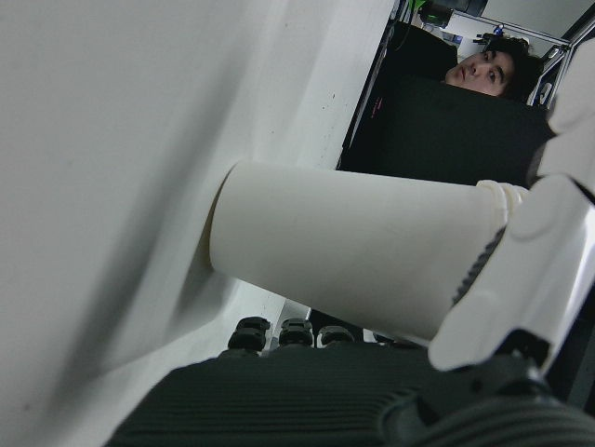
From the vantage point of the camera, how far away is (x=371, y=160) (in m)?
0.70

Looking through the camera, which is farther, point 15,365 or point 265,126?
point 265,126

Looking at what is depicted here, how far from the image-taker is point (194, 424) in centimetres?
8.0

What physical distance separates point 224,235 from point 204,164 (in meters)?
0.03

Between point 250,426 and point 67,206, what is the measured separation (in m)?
0.06

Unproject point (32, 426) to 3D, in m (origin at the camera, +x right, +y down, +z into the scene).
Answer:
(-0.068, 0.051, 0.110)

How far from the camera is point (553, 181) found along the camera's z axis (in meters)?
0.08

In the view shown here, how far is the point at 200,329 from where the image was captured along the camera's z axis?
0.22m

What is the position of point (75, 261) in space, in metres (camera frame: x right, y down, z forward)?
(-0.054, 0.008, 0.104)

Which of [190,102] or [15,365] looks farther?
[190,102]

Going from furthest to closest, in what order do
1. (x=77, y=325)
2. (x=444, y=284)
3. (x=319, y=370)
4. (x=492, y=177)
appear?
1. (x=492, y=177)
2. (x=444, y=284)
3. (x=77, y=325)
4. (x=319, y=370)

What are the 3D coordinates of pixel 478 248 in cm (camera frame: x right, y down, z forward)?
(5.7, 0.7, 13.7)

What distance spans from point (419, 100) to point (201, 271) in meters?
0.58

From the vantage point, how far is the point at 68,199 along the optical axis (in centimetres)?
9.3

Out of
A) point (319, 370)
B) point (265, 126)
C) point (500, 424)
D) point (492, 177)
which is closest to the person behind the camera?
point (500, 424)

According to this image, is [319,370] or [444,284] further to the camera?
[444,284]

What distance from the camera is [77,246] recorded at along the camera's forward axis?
102mm

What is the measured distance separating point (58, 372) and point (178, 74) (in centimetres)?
8.6

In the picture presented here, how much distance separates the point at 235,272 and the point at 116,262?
0.07 m

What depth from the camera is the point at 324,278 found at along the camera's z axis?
16.5cm

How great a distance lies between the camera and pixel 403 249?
0.15 m

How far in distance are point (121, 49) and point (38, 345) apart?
0.07 m

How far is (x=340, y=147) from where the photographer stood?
52.1 centimetres
